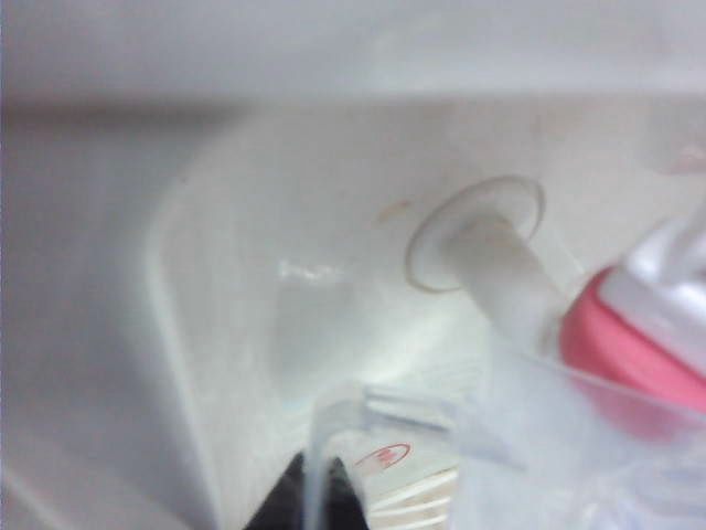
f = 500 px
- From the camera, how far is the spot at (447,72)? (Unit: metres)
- 0.082 metres.
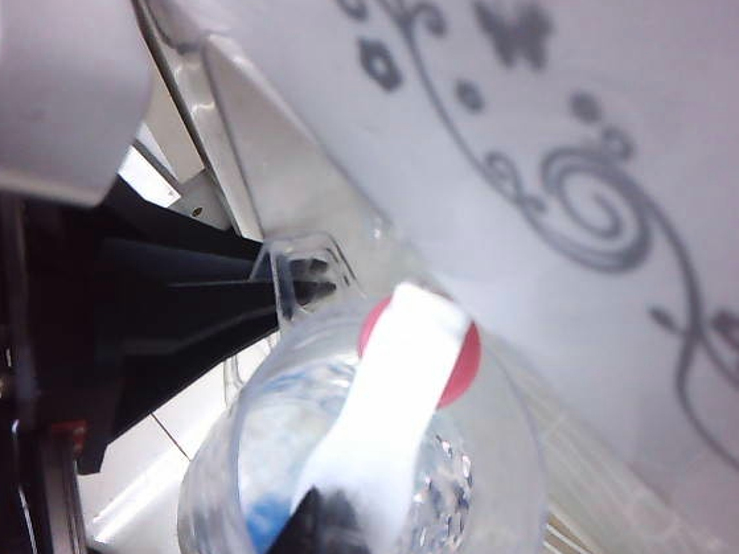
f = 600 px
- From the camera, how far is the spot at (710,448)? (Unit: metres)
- 0.061 metres.
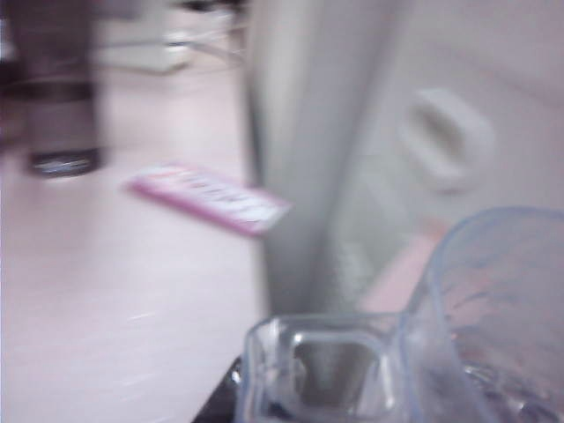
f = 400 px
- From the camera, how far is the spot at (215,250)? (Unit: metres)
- 0.312 metres.
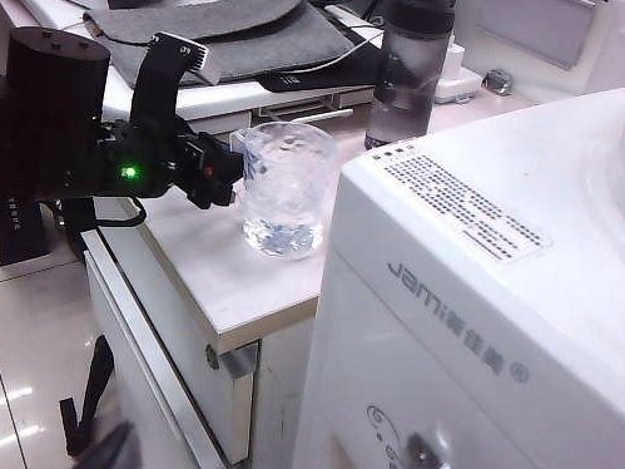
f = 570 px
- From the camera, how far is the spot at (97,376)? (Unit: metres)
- 1.115 metres.
